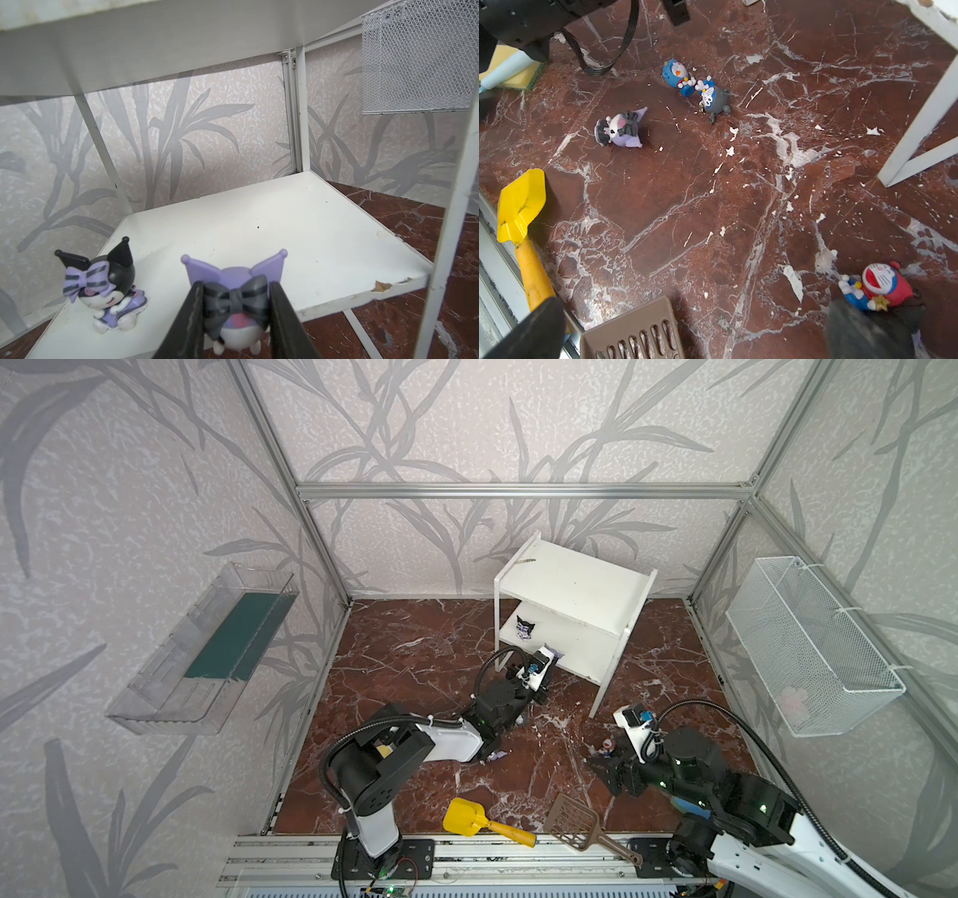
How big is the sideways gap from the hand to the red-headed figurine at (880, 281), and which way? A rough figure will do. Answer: Right by 14 cm
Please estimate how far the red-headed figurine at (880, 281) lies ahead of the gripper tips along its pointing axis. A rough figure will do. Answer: Roughly 9 cm
